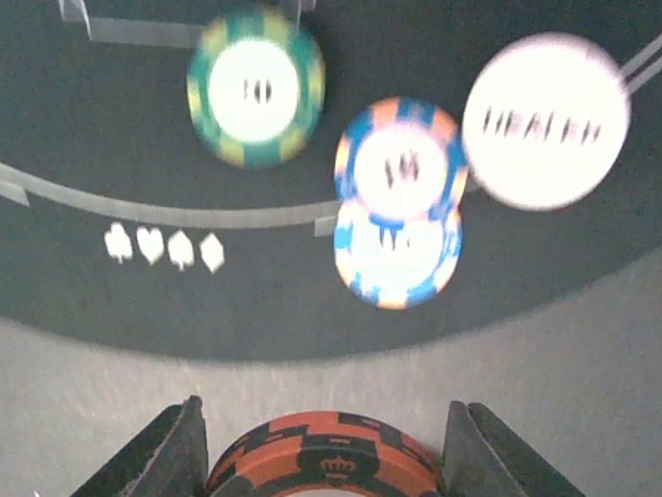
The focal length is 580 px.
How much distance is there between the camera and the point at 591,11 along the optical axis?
170 mm

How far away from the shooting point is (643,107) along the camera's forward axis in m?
0.175

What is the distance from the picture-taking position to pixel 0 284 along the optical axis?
19.9cm

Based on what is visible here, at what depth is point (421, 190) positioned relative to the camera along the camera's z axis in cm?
17.8

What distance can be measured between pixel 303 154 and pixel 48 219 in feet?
0.298

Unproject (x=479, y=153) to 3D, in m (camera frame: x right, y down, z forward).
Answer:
(0.045, -0.029, 0.177)

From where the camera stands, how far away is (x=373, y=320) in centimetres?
19.2

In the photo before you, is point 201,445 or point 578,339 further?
point 578,339

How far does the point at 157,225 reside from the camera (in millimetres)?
191

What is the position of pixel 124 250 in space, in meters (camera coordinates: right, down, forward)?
(-0.070, 0.001, 0.193)

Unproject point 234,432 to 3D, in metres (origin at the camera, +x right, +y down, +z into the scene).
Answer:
(-0.034, 0.065, 0.206)

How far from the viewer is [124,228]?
0.192 meters

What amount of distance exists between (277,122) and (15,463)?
16.3cm

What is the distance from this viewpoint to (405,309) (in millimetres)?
191

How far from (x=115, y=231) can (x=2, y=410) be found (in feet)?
0.276

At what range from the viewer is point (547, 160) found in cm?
17.5

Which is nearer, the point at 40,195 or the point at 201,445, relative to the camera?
the point at 201,445

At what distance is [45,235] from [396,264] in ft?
0.393

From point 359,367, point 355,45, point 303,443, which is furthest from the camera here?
point 359,367

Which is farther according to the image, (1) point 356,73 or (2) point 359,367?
(2) point 359,367

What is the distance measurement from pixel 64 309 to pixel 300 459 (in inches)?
5.61

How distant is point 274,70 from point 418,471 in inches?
4.67

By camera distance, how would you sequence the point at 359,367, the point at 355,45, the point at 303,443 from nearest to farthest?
the point at 303,443 → the point at 355,45 → the point at 359,367
